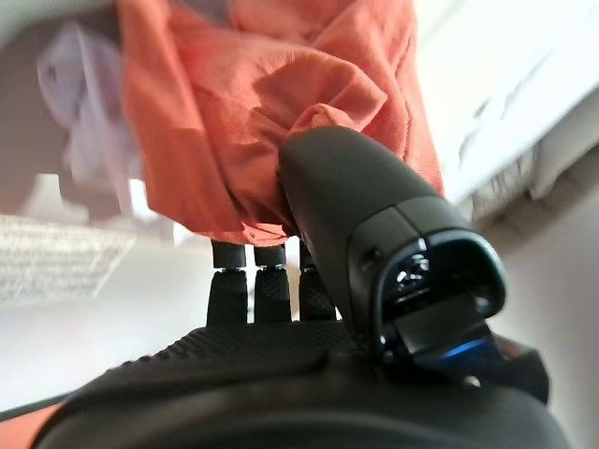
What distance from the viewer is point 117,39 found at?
20.4 centimetres

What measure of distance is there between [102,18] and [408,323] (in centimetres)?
25.7

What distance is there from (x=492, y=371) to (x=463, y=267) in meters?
0.017

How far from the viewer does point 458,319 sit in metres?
0.051

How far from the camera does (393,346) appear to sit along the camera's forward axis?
0.170 feet

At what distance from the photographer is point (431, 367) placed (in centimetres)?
4.8

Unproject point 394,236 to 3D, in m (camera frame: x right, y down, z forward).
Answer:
(0.017, 0.003, 0.049)

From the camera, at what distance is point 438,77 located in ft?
1.583

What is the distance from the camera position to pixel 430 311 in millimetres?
52

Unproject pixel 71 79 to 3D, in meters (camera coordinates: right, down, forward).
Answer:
(-0.165, -0.103, 0.210)

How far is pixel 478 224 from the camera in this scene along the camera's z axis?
192.5cm

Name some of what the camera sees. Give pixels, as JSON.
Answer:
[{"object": "orange garment", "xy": [216, 122]}, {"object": "pale lilac cloth", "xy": [74, 112]}]

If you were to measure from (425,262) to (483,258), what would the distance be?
10 mm

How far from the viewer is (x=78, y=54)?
20.1 cm
